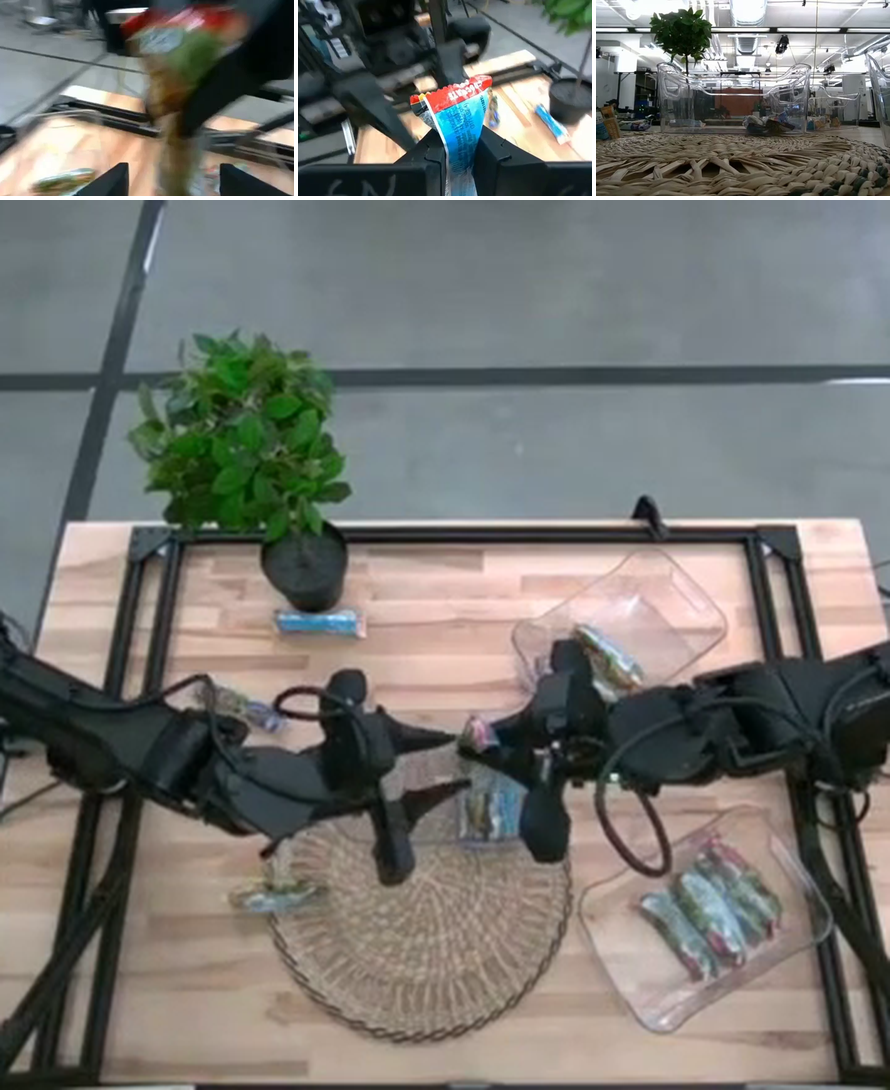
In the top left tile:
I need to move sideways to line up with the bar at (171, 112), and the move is 0.2 cm to the left.
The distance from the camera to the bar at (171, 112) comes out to 10.0 cm.
